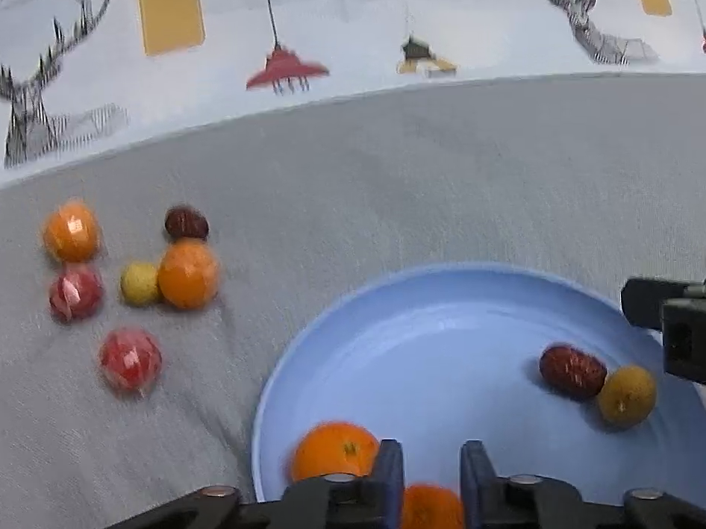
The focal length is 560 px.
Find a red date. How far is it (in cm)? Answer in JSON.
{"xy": [569, 371], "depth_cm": 26.0}
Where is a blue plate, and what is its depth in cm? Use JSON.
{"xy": [428, 357], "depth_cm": 27.4}
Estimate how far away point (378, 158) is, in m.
0.40
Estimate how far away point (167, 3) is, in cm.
43.5
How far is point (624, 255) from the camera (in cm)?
34.7
